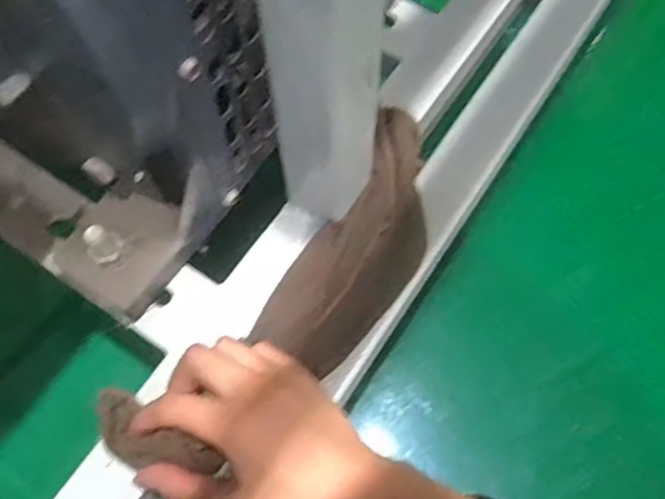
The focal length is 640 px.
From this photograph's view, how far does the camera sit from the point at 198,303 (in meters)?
0.397

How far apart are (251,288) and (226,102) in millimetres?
116

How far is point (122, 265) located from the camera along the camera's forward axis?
14.99 inches

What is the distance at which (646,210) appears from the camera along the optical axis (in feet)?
1.988

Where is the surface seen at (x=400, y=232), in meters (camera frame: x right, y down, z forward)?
(0.045, -0.011, 0.422)

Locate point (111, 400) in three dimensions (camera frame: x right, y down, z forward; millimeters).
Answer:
(-125, 86, 364)

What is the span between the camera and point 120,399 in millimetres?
365

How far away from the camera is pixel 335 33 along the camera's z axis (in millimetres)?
251

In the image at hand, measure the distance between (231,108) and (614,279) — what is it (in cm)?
42.5

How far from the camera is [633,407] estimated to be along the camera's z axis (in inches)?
23.08

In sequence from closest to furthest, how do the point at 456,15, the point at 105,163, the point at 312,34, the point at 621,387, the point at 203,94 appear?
the point at 312,34, the point at 203,94, the point at 105,163, the point at 456,15, the point at 621,387

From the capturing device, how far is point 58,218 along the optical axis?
16.69 inches

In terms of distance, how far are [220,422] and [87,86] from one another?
6.96 inches

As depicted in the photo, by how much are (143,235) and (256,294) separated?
76mm

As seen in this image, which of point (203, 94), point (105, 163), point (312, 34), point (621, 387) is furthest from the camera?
point (621, 387)

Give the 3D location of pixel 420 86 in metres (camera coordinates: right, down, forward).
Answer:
(0.067, -0.124, 0.489)

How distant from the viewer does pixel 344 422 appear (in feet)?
1.157

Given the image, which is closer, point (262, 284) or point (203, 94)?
point (203, 94)

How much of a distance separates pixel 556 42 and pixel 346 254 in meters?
0.246

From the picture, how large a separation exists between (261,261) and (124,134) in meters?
0.118

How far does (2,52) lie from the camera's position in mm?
302

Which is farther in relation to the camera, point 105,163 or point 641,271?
point 641,271

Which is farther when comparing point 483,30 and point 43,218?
point 483,30
